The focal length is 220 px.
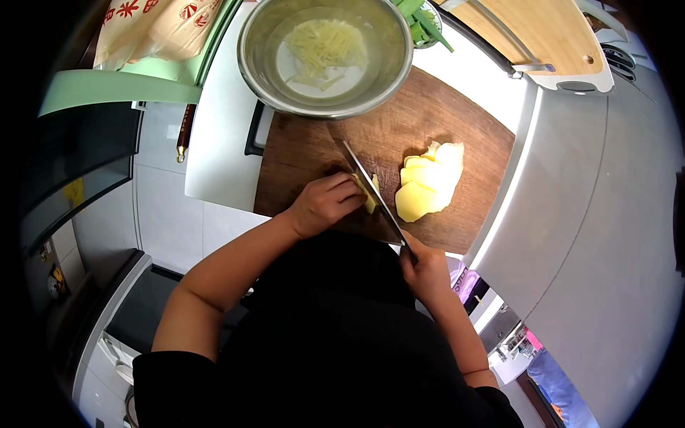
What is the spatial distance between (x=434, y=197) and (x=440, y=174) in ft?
0.118

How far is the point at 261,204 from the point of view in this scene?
0.314 m

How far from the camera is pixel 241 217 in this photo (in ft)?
3.939

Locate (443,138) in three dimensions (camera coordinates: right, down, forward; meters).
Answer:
(0.143, -0.138, 0.325)

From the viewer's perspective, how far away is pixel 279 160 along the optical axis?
0.288 meters

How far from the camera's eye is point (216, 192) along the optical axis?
30.1 cm

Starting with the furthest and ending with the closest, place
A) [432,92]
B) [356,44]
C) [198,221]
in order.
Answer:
[198,221], [432,92], [356,44]

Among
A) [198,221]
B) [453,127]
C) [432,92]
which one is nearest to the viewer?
[432,92]

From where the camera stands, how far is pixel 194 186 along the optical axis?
0.957 feet

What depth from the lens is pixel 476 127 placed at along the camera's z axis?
1.074 ft

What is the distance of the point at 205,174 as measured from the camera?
28.7 centimetres

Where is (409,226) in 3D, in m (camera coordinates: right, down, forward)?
(0.096, 0.009, 0.387)

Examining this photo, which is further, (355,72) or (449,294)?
(449,294)

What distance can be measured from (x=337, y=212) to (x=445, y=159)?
18.2cm

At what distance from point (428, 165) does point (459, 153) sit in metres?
0.063

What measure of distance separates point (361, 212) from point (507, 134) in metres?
0.344

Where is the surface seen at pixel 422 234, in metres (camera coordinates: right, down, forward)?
(0.123, 0.024, 0.401)

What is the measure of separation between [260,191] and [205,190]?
0.105 metres

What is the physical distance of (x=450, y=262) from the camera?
0.727m

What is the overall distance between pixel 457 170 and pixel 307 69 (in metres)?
0.269

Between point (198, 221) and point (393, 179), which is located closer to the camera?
point (393, 179)

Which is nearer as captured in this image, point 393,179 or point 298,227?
point 298,227

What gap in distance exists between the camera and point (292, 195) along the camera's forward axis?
1.050 feet
